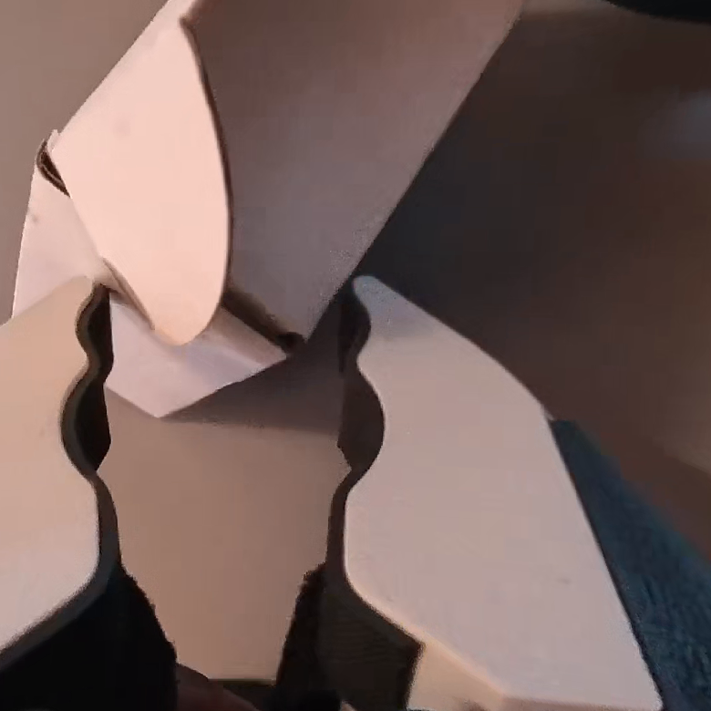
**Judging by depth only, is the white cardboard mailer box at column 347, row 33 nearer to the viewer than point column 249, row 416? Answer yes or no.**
yes

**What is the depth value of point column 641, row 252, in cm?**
roughly 23.8 centimetres

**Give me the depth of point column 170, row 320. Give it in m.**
roughly 0.116 metres

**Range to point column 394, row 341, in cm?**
roughly 10.9 centimetres

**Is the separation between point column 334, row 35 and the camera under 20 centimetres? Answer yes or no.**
yes

